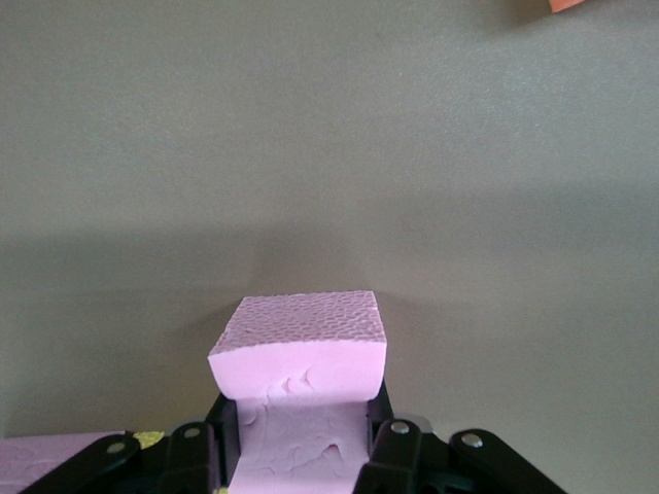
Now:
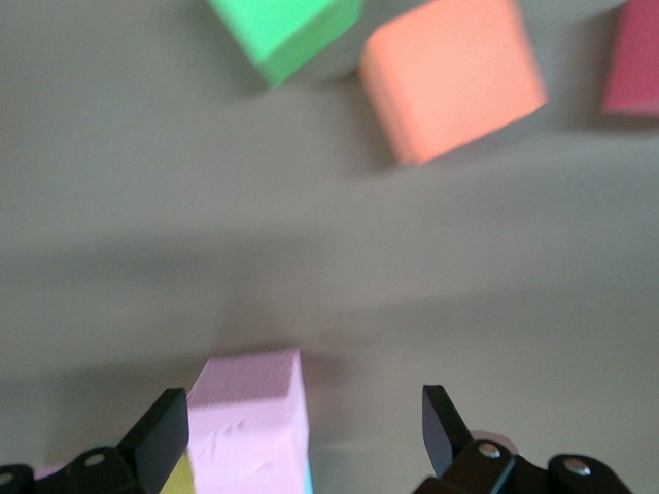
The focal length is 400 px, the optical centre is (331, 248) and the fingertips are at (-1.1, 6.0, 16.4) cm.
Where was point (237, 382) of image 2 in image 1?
[296, 317]
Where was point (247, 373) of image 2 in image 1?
[309, 309]
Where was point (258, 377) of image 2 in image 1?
[327, 314]
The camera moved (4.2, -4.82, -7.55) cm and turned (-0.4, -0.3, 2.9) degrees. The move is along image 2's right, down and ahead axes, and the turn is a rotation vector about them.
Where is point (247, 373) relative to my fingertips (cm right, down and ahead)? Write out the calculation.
Match in image 1: (309, 309)
Lens distortion: small
Without the rotation = (309, 309) rotated by (0.4, 0.3, -2.9) degrees = (314, 307)
Disparity in x = 314 − 247 = 67 px
Pixels from centre = 314 − 331 = -17 px
Depth = (focal length × move right − pixels from centre × move ahead) / disparity = (400 × 4.2 − (-17) × (-7.55)) / 67 = (1680 − 128.35) / 67 = 1551.65 / 67 = 23.2 cm
Right of the camera = (x − centre x) × depth / focal length = (247 − 331) × 23.2 / 400 = -4.9 cm
Down from the camera = (y − centre y) × depth / focal length = (373 − 248) × 23.2 / 400 = 7.2 cm
From the fingertips = (right, down, depth) − fingertips = (-4.9, 7.2, 23.2) − (-1.1, 6.0, 16.4) = (-3.8, 1.2, 6.8) cm
Is that point where the fingertips would close? no
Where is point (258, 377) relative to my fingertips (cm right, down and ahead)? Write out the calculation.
Match in image 1: (327, 314)
Lens distortion: small
Without the rotation = (327, 314) rotated by (0.4, 0.3, -2.9) degrees = (332, 311)
Disparity in x = 332 − 258 = 74 px
Pixels from centre = 332 − 331 = 1 px
Depth = (focal length × move right − pixels from centre × move ahead) / disparity = (400 × 4.2 − 1 × (-7.55)) / 74 = (1680 − (-7.55)) / 74 = 1687.55 / 74 = 22.8 cm
Right of the camera = (x − centre x) × depth / focal length = (258 − 331) × 22.8 / 400 = -4.2 cm
Down from the camera = (y − centre y) × depth / focal length = (377 − 248) × 22.8 / 400 = 7.4 cm
From the fingertips = (right, down, depth) − fingertips = (-4.2, 7.4, 22.8) − (-1.1, 6.0, 16.4) = (-3.1, 1.4, 6.4) cm
Is that point where the fingertips would close? no
